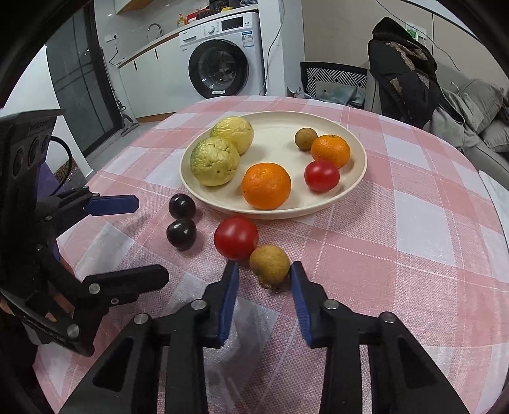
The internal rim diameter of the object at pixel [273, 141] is 7.3 inches.
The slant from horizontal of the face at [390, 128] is 0°.
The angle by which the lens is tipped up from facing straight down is 43°.
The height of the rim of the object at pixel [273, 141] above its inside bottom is 1.0 inches.
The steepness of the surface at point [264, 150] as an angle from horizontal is 2°.
